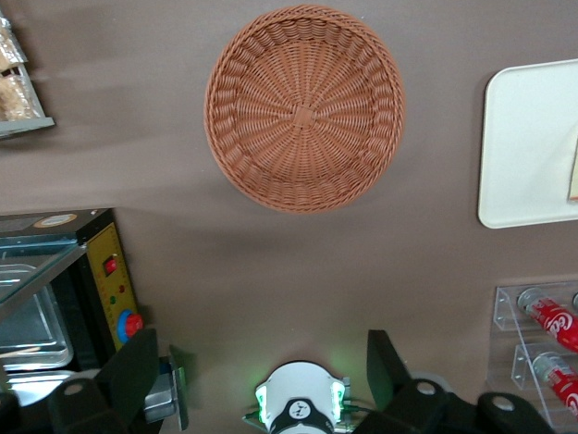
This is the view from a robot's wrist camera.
Q: Tell me the distance between the camera and the point at (395, 133). Report lengths in inches. Return JSON.
A: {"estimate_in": 20.8}
Q: the depth at the point at (114, 158) (inches)? Return JSON.
A: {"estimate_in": 23.7}
Q: Which would the camera see as farther away: the point at (310, 231) or the point at (366, 75)? Return JSON.
A: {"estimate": "point at (310, 231)"}
Q: i need the depth for the point at (88, 81)
Report lengths in inches. Return JSON.
A: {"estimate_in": 22.0}
Q: how far between the point at (310, 231) and the point at (199, 33)
Report lengths in inches. Return JSON.
A: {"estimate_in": 14.2}
Q: How far does the camera sit from the point at (199, 33) (inches)? Return JSON.
A: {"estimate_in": 21.1}
Q: Guess how far the point at (255, 310) is from the lens. Report lengths in inches. Return JSON.
A: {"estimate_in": 27.6}
